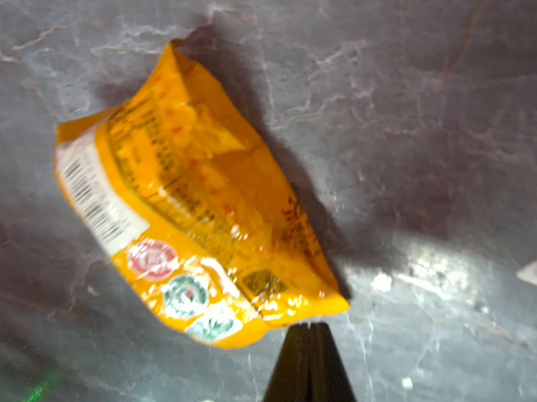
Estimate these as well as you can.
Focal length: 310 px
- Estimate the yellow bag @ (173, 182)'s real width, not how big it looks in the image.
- ~0.085 meters
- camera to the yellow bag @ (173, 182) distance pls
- ~0.092 meters
